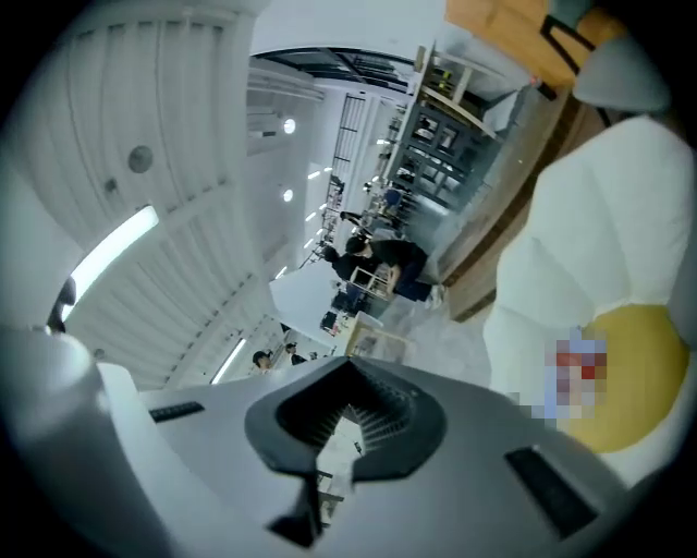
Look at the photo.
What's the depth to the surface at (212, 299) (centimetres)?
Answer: 162.9
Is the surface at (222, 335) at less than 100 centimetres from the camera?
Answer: no
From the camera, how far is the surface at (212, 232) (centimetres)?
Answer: 137.3
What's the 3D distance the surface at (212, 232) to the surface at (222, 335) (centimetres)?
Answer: 143.7
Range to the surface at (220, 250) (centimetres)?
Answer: 154.1
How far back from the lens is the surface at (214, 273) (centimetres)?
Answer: 155.0
